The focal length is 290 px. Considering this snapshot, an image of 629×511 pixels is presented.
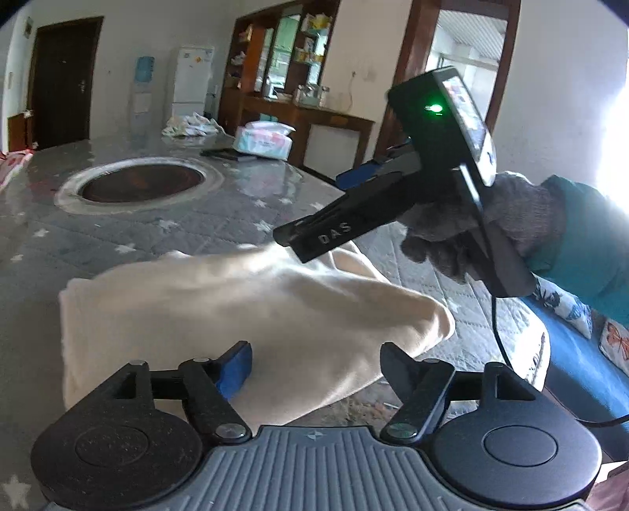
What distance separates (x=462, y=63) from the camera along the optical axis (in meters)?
2.681

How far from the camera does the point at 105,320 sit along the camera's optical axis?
159mm

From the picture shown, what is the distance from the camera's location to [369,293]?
0.762ft

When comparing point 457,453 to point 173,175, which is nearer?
point 457,453

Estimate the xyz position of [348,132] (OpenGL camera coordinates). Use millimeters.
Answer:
(269, 1229, -2284)

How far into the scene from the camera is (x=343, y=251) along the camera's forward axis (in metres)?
0.287

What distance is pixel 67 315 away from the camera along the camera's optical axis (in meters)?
0.145

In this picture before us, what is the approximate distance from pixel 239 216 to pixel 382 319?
0.241 m

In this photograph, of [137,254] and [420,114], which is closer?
[420,114]

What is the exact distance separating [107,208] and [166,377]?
1.191 feet

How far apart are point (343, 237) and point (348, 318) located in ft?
0.196

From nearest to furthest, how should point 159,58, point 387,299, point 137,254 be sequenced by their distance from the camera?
point 387,299
point 137,254
point 159,58

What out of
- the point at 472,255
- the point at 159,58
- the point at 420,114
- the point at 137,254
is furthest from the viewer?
the point at 159,58

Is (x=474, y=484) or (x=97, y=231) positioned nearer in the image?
(x=474, y=484)

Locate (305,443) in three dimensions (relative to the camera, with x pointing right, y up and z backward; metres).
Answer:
(-0.002, -0.035, -0.055)

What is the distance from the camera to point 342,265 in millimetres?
276

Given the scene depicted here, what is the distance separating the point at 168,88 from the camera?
3.023m

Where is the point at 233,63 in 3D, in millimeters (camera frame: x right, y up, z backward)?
(-1249, 3186, -3396)

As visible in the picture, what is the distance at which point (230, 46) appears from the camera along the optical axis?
3.269 m

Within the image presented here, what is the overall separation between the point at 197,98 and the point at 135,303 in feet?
13.694

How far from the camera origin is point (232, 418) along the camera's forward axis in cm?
6.6

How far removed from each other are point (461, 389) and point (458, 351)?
170 millimetres

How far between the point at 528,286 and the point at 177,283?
0.271 m
